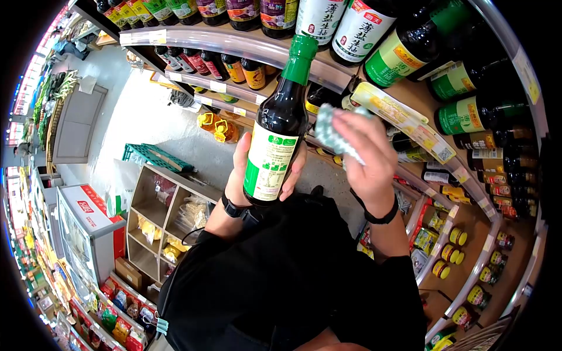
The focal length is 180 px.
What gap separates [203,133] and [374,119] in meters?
1.628

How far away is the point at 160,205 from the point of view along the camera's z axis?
106.0cm

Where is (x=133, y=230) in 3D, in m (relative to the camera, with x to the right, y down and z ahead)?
(-0.937, 0.332, 0.839)

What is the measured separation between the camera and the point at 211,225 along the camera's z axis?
39.9 cm

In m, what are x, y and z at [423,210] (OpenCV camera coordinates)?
(0.984, 0.216, 0.927)

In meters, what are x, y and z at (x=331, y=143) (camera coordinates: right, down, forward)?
(0.066, -0.044, 0.219)

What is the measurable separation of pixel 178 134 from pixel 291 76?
68.38 inches

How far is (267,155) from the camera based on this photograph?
218 millimetres

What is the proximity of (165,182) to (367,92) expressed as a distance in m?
1.121

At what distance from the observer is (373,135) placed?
0.652 feet

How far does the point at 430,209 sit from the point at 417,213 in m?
0.113

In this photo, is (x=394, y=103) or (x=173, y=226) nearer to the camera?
(x=394, y=103)

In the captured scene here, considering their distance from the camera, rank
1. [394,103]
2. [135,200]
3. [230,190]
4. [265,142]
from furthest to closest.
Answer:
[135,200], [230,190], [394,103], [265,142]

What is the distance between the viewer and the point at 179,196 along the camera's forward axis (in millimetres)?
889

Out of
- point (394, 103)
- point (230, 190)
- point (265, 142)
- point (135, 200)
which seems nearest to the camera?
point (265, 142)

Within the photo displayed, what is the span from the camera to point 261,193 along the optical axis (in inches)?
10.20

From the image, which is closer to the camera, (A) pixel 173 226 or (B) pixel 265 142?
(B) pixel 265 142

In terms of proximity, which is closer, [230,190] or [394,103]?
[394,103]

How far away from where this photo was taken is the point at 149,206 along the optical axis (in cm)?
95.8

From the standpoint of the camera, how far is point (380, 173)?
0.659 ft

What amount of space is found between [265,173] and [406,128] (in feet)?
1.011

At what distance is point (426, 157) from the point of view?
422 millimetres

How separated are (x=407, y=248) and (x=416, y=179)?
0.447 meters
